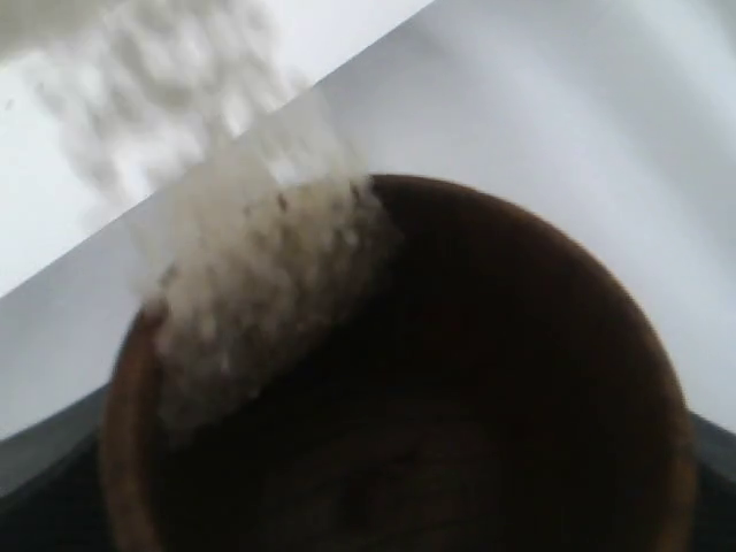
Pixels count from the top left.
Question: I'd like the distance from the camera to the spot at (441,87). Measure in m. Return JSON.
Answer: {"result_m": 0.571}

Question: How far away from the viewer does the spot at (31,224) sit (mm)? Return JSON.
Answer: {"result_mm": 343}

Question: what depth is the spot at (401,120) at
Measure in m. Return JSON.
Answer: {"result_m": 0.567}

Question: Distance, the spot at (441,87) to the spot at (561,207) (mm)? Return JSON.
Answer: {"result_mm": 171}

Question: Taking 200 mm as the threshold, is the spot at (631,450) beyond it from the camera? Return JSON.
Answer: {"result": false}

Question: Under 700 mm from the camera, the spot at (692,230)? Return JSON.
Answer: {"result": true}

